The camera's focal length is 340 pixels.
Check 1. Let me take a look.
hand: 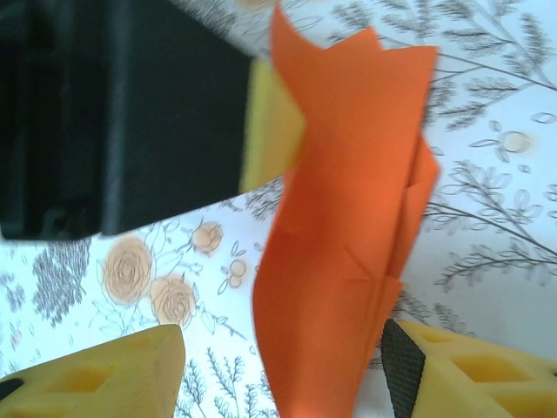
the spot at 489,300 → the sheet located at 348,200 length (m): 0.065
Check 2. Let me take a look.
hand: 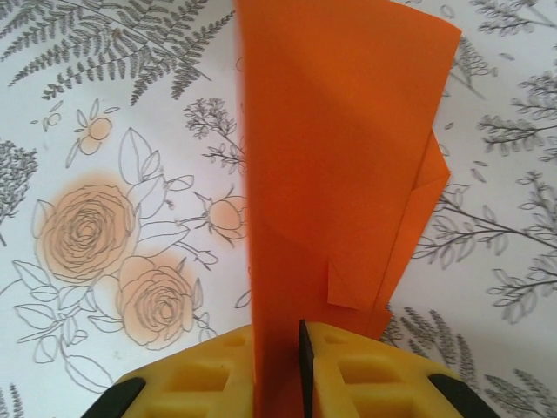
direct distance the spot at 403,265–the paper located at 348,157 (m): 0.039
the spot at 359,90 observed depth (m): 0.120
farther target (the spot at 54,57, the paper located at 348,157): spot at 54,57
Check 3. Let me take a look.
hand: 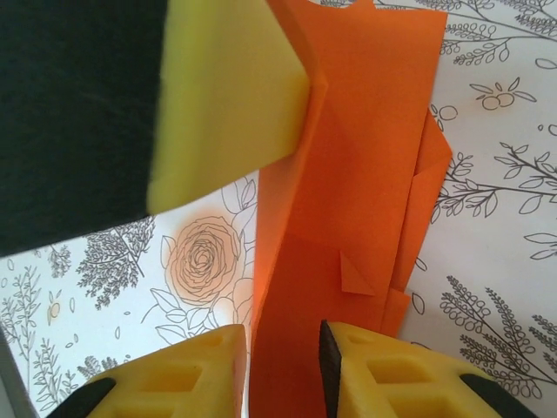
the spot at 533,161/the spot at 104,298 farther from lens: spot at 104,298
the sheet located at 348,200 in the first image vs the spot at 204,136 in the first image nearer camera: spot at 204,136 in the first image
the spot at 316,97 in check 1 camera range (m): 0.168
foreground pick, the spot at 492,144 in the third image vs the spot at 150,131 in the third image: spot at 150,131 in the third image
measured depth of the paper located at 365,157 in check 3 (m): 0.115
